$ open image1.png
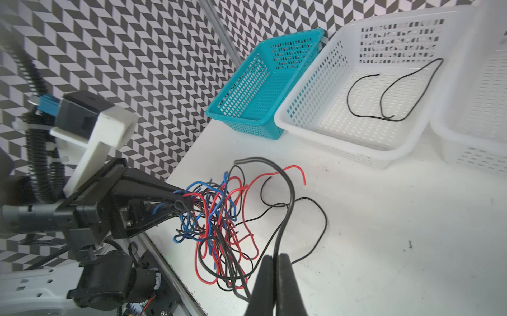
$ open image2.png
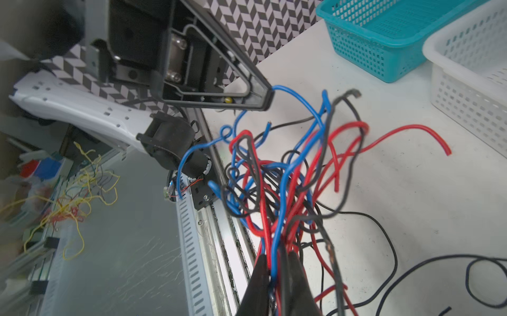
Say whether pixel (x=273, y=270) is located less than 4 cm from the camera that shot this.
No
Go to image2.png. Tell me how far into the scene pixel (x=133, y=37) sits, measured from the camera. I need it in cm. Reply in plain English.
It's roughly 12 cm from the lens.
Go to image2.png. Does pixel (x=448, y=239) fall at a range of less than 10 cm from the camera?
No
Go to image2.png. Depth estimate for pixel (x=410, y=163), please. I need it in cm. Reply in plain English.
Roughly 30 cm.
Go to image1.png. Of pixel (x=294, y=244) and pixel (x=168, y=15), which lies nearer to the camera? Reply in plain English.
The closer one is pixel (x=294, y=244).
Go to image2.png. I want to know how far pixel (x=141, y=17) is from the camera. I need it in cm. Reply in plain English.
Looks like 11 cm.
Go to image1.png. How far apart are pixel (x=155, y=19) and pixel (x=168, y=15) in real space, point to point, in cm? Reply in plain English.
~5 cm
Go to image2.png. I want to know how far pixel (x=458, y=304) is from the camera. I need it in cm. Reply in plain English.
About 20 cm.
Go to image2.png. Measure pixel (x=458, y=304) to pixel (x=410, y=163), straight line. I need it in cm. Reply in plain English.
I'd say 18 cm.
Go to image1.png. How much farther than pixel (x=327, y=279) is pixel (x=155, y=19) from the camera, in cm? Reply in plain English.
Around 29 cm deeper.
